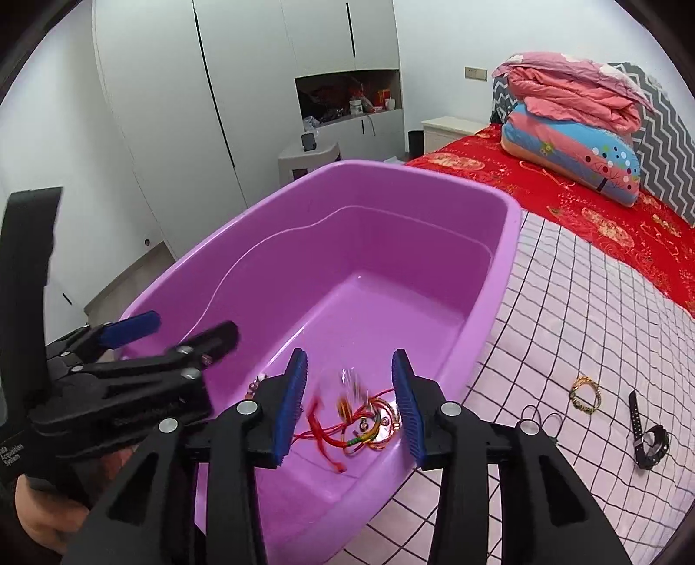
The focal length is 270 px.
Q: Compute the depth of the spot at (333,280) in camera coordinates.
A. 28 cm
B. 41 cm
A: B
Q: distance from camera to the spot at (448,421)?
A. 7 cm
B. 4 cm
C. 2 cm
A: A
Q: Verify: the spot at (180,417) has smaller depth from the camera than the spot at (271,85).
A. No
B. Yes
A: B
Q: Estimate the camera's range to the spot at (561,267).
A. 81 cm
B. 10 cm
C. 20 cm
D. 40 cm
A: D
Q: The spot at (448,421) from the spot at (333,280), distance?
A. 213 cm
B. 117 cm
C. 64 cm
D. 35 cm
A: D
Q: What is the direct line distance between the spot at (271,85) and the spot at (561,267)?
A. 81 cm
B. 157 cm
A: B
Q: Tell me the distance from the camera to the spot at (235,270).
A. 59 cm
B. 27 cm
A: B
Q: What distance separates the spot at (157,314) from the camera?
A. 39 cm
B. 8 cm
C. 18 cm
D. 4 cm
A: C
